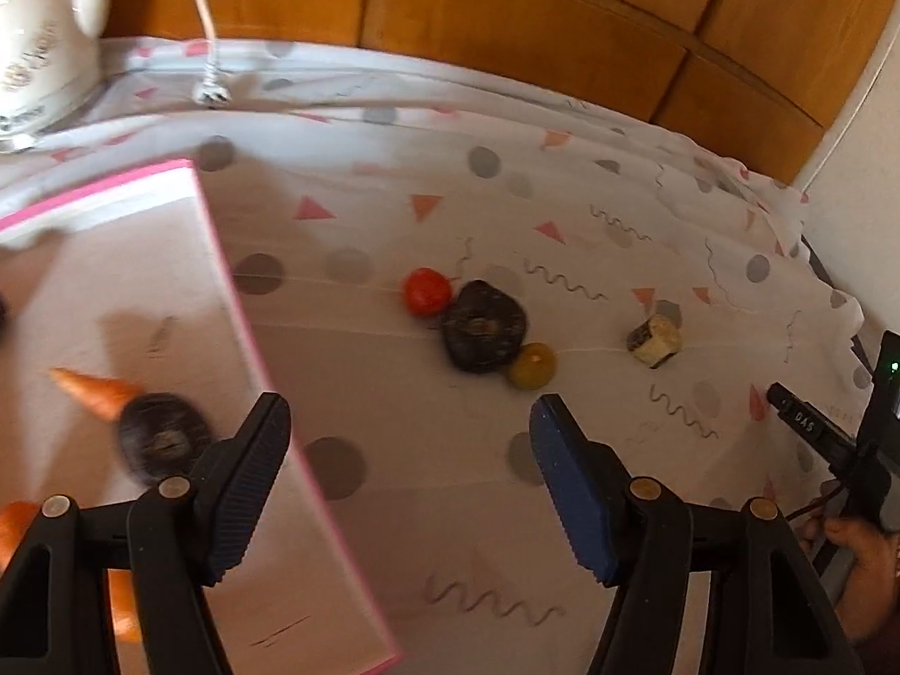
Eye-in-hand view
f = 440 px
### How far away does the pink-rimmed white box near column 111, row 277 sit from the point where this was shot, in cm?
21.9 cm.

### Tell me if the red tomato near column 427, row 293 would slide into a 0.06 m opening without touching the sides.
Yes.

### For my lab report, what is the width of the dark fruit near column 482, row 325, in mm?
45 mm.

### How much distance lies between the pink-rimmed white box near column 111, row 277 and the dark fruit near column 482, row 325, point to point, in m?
0.220 m.

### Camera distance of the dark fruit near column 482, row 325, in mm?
233 mm.

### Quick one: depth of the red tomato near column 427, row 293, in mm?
245 mm.

